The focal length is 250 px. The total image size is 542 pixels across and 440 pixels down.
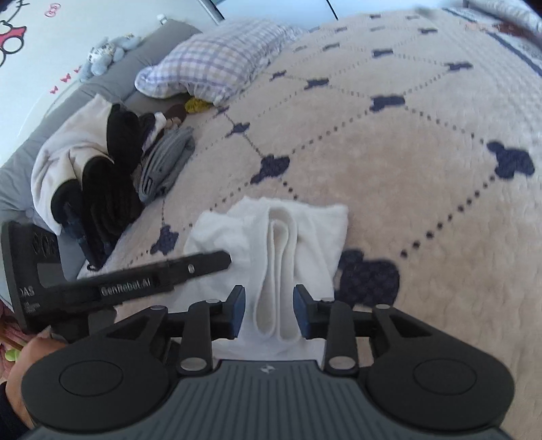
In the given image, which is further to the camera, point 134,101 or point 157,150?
point 134,101

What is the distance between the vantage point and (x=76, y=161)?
1.200 feet

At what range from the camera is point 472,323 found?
0.412 ft

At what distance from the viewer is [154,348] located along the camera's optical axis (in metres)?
0.065

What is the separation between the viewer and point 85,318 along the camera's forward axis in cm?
15.6

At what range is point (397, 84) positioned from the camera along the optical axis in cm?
34.1

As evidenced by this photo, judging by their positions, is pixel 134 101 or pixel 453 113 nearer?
pixel 453 113

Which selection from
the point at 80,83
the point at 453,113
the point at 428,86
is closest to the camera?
the point at 453,113

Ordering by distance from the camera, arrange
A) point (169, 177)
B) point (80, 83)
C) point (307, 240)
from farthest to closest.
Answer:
point (80, 83)
point (169, 177)
point (307, 240)

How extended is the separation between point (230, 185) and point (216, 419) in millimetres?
366

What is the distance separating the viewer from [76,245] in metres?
0.543

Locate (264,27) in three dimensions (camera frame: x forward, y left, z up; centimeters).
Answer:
(84.1, 1.1, 88.5)

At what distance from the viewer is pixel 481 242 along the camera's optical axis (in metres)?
0.151

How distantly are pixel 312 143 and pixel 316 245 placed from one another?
0.192m

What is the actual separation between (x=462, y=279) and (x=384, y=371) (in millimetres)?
154

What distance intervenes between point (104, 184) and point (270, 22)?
1.038 meters

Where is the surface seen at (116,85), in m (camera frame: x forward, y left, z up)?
(0.698, 0.558, 0.534)

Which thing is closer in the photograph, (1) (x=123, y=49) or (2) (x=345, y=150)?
(2) (x=345, y=150)

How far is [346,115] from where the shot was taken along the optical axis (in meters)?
0.345

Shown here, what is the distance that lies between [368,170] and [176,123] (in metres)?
0.585

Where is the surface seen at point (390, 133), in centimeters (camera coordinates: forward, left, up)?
(27.5, -15.6, 12.1)

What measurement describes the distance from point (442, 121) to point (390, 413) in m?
0.332

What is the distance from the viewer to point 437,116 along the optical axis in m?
0.250
